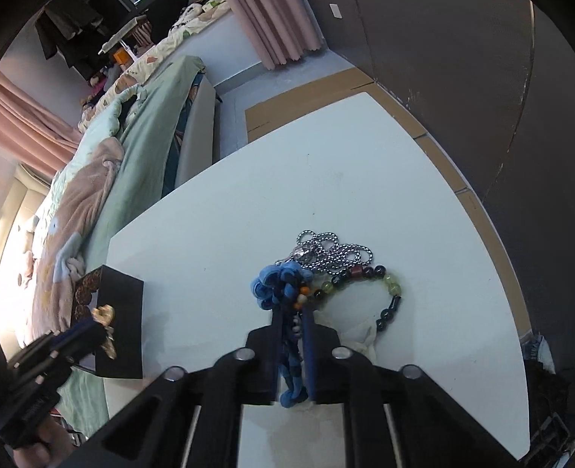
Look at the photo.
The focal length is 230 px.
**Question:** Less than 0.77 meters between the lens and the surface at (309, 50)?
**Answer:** No

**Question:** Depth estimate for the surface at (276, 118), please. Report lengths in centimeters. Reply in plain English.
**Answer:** The surface at (276, 118) sits 104.0 centimeters from the camera.

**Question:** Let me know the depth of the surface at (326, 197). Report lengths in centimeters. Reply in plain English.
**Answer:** From the viewpoint of this photo, the surface at (326, 197) is 18.1 centimeters away.

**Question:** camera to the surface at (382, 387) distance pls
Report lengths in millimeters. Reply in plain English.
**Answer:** The camera sees the surface at (382, 387) at a depth of 62 millimeters.

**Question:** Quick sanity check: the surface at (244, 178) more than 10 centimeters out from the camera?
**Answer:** Yes

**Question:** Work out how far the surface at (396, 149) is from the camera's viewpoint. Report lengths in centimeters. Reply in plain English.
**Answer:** Measured from the camera, the surface at (396, 149) is 17.1 centimeters away.

